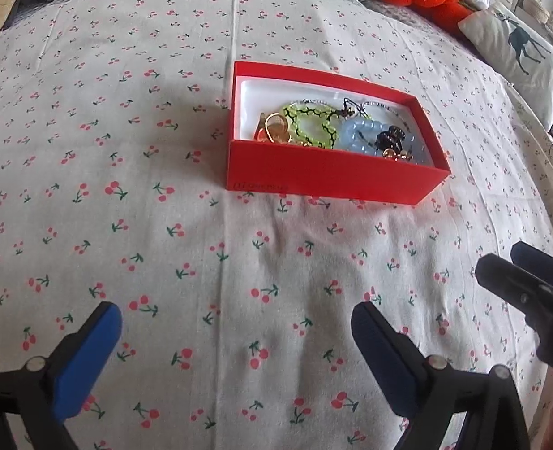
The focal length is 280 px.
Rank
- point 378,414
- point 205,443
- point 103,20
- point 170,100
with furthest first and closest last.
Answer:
point 103,20 → point 170,100 → point 378,414 → point 205,443

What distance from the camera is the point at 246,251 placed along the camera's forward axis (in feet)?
0.598

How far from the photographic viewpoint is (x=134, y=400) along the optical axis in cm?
12.0

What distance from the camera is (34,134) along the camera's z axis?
0.182m

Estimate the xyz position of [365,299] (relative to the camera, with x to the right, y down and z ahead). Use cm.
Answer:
(6.4, 5.1, 18.3)

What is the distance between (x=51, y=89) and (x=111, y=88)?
0.301ft

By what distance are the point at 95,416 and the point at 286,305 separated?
142mm

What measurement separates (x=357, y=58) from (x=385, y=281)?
30.4 centimetres

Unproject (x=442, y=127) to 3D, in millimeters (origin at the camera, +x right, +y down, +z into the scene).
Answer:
(227, -127, 305)

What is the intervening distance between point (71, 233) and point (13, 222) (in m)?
0.064

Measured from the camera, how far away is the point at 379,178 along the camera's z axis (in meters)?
0.197

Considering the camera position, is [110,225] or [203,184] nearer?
[110,225]

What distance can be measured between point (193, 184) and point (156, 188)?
0.028 meters

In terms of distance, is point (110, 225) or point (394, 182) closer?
point (110, 225)

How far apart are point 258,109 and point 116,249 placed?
0.474 feet

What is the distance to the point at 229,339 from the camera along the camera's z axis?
153 millimetres

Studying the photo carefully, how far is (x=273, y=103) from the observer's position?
205mm

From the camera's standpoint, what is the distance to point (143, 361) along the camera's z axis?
134 millimetres

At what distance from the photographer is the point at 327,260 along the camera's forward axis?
0.191 metres

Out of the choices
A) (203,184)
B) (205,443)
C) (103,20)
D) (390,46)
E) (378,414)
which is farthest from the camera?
(390,46)

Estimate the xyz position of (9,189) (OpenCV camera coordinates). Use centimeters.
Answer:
(-22.7, -3.2, 15.2)

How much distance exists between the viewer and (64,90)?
0.212 m

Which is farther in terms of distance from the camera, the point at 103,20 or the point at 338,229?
the point at 103,20
